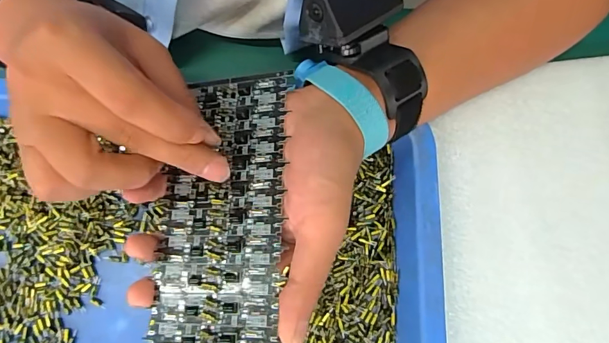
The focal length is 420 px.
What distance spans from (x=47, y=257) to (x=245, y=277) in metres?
0.18

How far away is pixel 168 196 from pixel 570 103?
0.31 metres

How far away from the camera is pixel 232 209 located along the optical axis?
243 millimetres

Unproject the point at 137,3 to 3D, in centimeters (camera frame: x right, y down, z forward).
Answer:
(-12.2, -12.2, 31.1)

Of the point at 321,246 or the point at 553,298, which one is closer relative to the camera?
the point at 321,246

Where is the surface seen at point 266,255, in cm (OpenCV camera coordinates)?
(-2.1, 4.5, 23.0)

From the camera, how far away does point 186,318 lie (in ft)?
0.76

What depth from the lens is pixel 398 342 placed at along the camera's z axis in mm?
296

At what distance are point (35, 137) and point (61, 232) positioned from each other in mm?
143

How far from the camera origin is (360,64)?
0.26 metres

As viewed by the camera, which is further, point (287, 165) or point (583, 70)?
point (583, 70)

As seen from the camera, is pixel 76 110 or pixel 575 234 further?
pixel 575 234

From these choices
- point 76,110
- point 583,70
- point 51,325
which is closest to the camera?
point 76,110

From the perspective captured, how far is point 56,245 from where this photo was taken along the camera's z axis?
312mm

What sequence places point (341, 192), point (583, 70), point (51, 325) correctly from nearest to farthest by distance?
point (341, 192) < point (51, 325) < point (583, 70)

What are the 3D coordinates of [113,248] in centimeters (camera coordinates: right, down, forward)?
(-14.1, 5.7, 31.2)

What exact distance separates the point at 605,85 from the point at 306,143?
10.33 inches

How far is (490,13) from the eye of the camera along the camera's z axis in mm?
296

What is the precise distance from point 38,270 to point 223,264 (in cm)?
16.7

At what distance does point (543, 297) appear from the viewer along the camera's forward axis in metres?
0.31

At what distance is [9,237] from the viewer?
1.033 feet

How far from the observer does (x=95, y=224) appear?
0.31 meters

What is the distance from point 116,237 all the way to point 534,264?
0.31 metres
